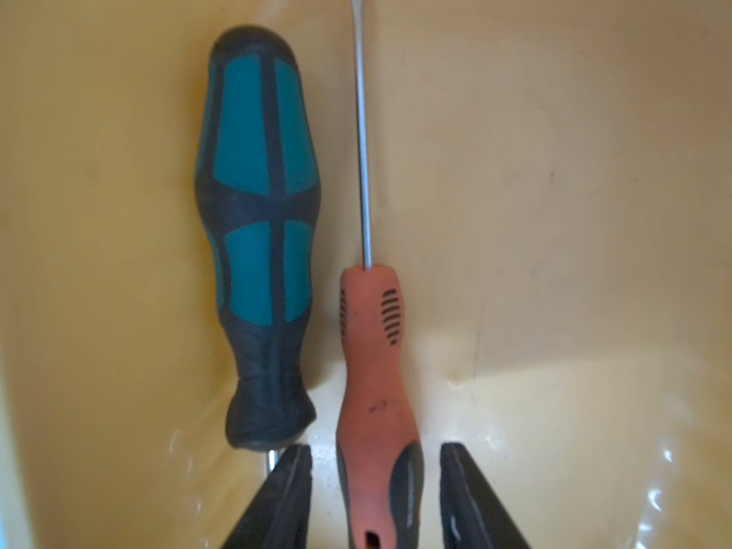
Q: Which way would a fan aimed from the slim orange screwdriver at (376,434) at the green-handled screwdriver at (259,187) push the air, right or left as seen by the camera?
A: left
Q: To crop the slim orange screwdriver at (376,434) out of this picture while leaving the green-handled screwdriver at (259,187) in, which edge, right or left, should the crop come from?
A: right
